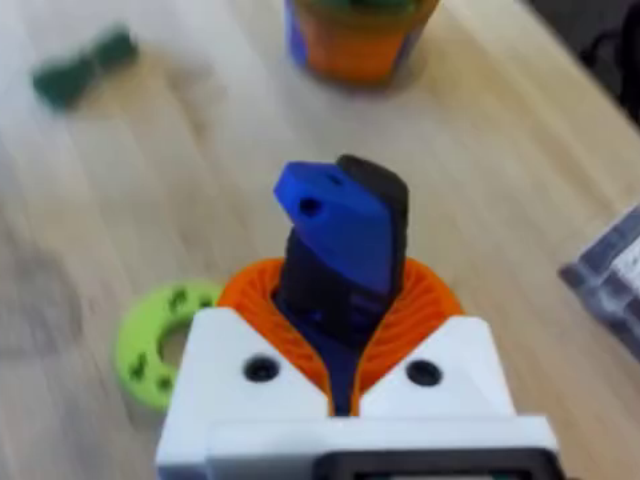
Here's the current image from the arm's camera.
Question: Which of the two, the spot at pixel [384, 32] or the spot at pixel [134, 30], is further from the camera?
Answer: The spot at pixel [134, 30].

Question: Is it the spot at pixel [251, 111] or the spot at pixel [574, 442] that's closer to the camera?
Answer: The spot at pixel [574, 442].

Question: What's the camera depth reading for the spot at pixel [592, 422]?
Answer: 0.358 metres.

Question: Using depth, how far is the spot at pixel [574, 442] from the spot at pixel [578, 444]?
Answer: 0.003 metres.

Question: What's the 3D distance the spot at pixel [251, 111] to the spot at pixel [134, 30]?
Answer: 0.138 metres.

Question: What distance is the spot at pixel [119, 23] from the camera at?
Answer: 0.450 metres.

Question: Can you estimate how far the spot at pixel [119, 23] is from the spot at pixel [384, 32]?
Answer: 0.248 metres.

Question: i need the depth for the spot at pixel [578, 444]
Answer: 0.350 metres.

